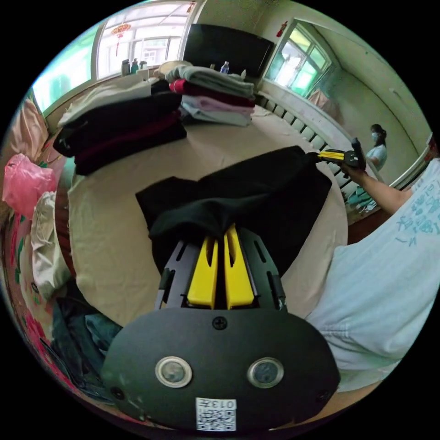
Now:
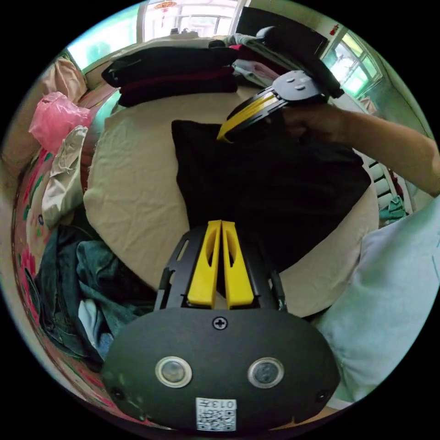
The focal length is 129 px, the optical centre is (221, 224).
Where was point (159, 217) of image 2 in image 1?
[146, 294]
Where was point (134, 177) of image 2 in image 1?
[113, 262]
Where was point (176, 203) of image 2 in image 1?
[156, 281]
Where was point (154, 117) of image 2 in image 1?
[113, 189]
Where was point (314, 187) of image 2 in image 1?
[270, 228]
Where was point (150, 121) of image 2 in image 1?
[110, 194]
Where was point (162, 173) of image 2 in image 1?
[137, 255]
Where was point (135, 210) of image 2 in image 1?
[125, 291]
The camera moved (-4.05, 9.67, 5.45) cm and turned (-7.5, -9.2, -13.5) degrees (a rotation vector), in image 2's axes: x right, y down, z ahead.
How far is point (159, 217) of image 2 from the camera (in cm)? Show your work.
In image 1: (146, 294)
Lens distortion: too large to triangulate
Estimated depth ≈ 21.8 cm
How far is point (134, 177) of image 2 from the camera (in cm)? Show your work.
In image 1: (113, 262)
Lens distortion: too large to triangulate
Estimated depth ≈ 22.4 cm
